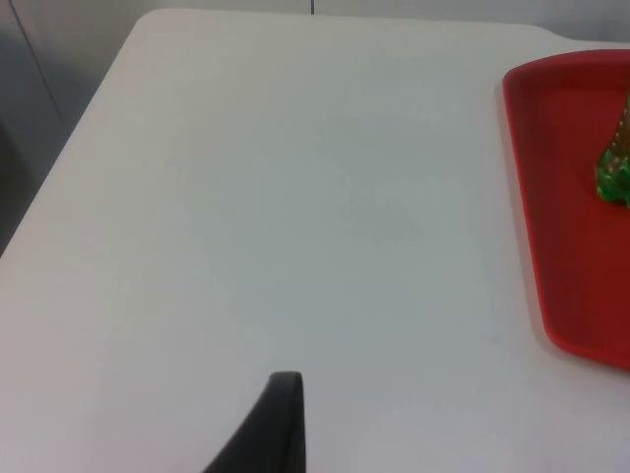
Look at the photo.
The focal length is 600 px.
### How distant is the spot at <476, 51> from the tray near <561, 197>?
About 23.4 centimetres.

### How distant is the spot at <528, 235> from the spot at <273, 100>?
About 29.8 centimetres.

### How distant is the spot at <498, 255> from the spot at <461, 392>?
About 13.2 centimetres.

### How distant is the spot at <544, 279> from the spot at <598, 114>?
About 24.2 centimetres.

